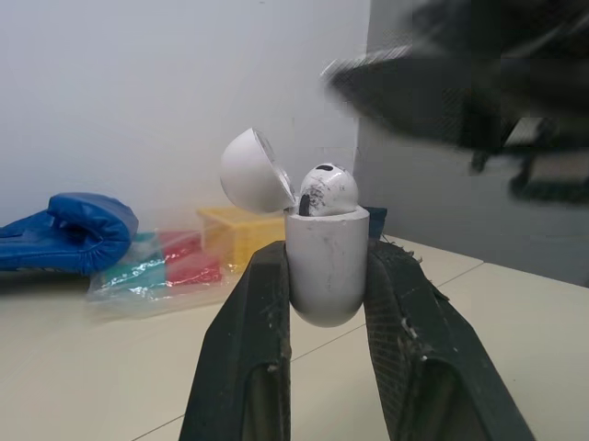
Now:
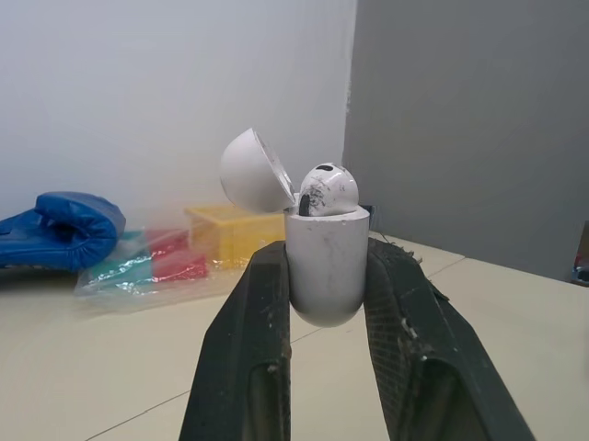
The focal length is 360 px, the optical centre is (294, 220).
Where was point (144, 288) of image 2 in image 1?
[158, 292]
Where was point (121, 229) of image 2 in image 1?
[133, 231]
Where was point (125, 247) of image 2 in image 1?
[138, 249]
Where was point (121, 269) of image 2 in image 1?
[135, 273]
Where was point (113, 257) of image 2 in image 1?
[126, 260]
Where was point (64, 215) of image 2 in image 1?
[77, 217]
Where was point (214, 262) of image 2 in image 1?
[230, 266]
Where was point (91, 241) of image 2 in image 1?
[104, 243]
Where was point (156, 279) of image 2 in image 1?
[170, 284]
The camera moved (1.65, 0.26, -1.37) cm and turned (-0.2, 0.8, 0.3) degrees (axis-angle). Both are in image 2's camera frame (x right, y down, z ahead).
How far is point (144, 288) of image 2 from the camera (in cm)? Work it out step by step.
In image 1: (158, 292)
Lens distortion: small
Without the rotation = (158, 292) rotated by (0.2, -0.8, -0.3) degrees = (153, 292)
Disparity in x = 153 - 144 = 9 px, too small to triangulate
Depth by eye: about 46.8 cm
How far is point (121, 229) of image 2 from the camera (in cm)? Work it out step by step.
In image 1: (133, 231)
Lens distortion: small
Without the rotation = (133, 231) rotated by (0.2, -0.8, -0.3) degrees = (127, 231)
Disparity in x = 127 - 121 = 6 px, too small to triangulate
Depth by eye: about 51.3 cm
